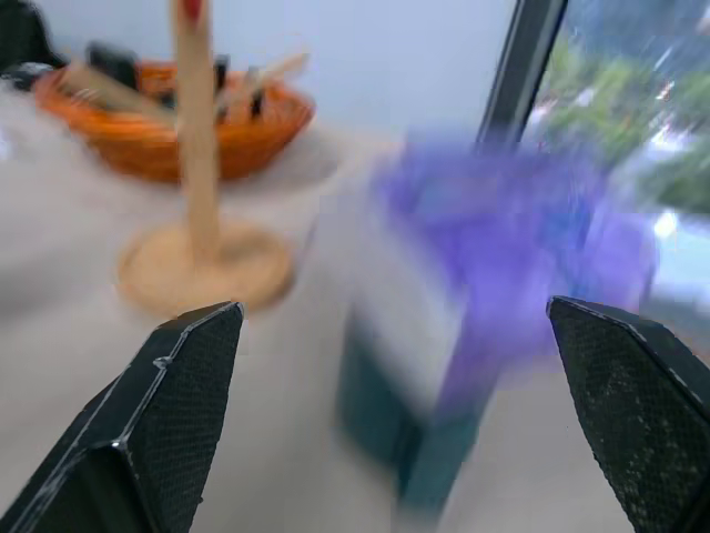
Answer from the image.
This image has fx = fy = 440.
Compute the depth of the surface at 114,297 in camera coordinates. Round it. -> Maybe 25 centimeters.
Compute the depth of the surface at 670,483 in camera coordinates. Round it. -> Maybe 6 centimeters.
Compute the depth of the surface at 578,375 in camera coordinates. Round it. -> Maybe 9 centimeters.
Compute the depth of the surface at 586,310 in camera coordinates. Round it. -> Maybe 9 centimeters.
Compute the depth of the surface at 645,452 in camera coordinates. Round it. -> Maybe 7 centimeters.
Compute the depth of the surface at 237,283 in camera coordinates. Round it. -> Maybe 26 centimeters.
